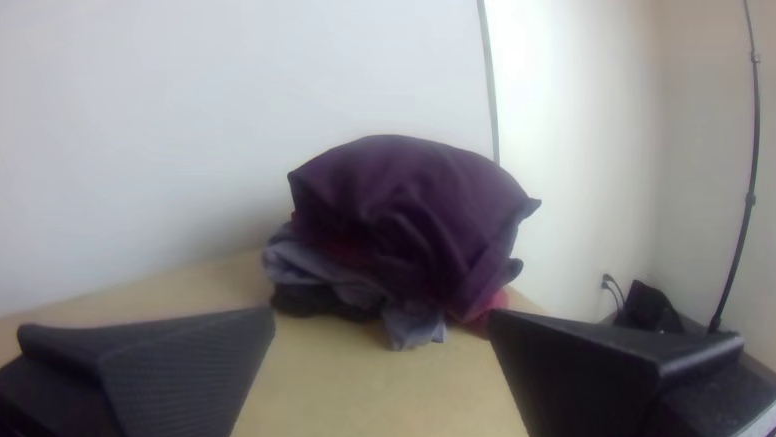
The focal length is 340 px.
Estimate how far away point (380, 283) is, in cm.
30.9
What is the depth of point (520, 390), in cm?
8.4
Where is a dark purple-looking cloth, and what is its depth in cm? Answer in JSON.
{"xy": [411, 207], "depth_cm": 27.1}
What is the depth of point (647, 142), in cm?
100.1
